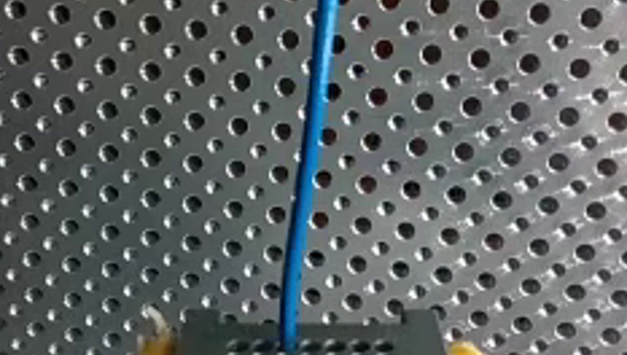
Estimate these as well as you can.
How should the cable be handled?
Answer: Grip it gently and avoid bending it sharply or yanking on it.
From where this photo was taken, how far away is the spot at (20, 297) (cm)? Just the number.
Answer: 41
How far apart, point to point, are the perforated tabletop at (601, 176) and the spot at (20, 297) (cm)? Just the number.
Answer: 29
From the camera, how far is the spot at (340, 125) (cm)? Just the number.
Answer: 36
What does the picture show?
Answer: A blue cable runs down across a shiny surface full of holes to a dark block with a row of small openings at the bottom edge.
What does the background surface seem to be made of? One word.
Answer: Metal
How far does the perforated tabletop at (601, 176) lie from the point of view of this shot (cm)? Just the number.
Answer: 35
